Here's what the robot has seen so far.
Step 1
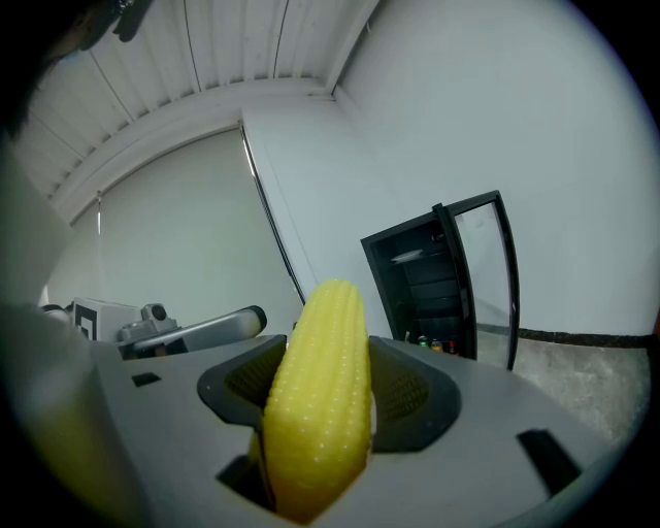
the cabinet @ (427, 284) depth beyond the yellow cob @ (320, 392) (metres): 0.789
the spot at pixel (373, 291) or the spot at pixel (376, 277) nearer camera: spot at pixel (376, 277)
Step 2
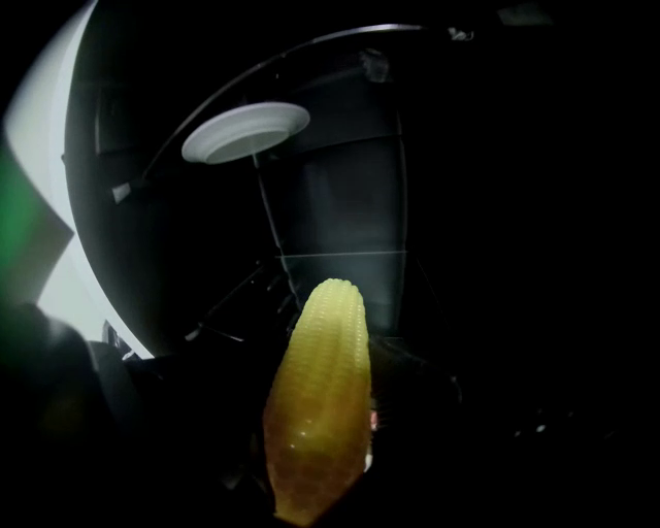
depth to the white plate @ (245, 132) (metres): 0.129
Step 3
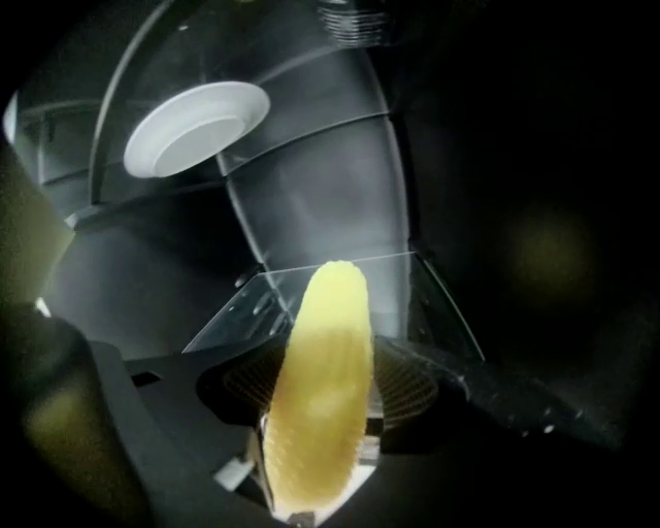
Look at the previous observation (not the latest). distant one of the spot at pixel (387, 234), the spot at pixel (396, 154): spot at pixel (387, 234)
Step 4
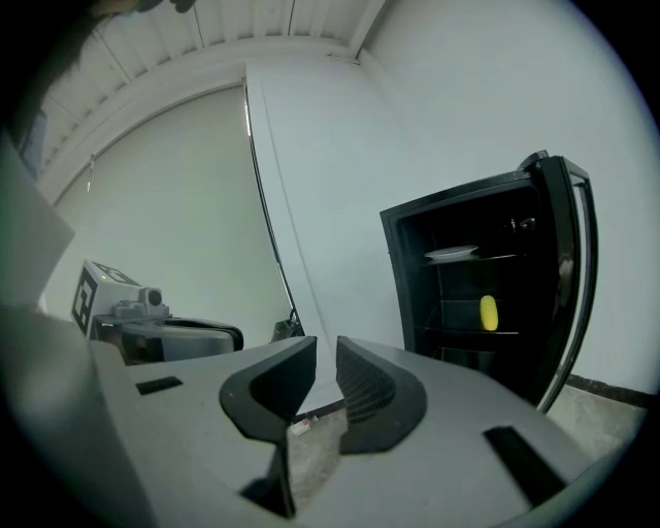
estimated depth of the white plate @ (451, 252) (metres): 0.421
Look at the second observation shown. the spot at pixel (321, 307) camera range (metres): 0.107
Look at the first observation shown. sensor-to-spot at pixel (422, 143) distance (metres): 0.888
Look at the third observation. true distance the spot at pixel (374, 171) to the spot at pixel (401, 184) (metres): 0.042
